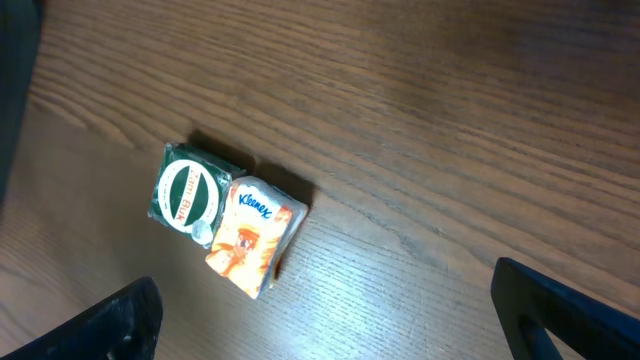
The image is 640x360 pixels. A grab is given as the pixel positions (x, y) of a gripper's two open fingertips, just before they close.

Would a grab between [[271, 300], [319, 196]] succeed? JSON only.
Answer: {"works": false, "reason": "off_balance"}

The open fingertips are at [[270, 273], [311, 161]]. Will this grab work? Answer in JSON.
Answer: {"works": false, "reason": "finger_hits_object"}

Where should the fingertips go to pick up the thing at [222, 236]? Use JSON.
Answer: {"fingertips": [[197, 247], [239, 149]]}

